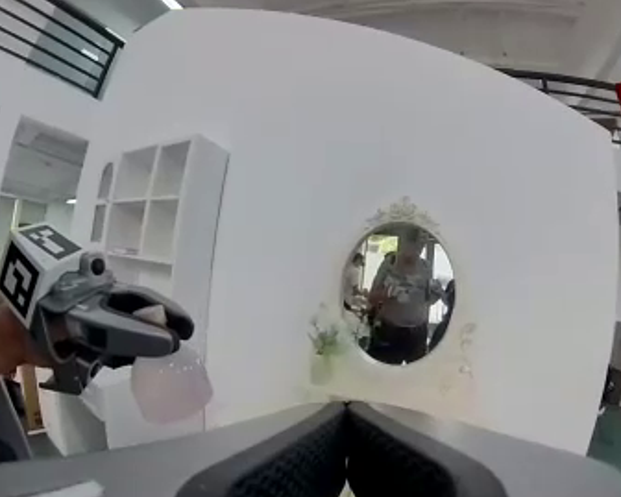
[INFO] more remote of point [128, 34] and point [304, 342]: Point [128, 34]
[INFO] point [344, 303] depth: 1.19m
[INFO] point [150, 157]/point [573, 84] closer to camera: Point [150, 157]
